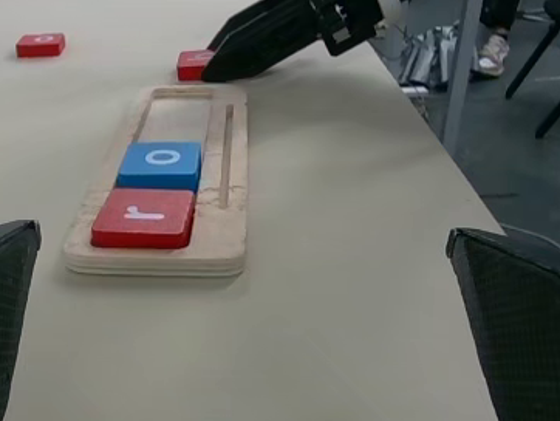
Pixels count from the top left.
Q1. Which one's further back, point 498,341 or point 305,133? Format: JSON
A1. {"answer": "point 305,133"}

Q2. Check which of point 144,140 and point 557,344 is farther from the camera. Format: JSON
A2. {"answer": "point 144,140"}

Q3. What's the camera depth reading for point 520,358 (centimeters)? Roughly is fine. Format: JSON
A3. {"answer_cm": 9}

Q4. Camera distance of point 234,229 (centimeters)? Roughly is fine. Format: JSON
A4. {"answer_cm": 20}

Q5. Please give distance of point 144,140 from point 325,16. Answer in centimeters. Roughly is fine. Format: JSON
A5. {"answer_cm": 12}

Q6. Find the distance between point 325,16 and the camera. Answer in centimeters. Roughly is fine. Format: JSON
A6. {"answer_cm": 32}

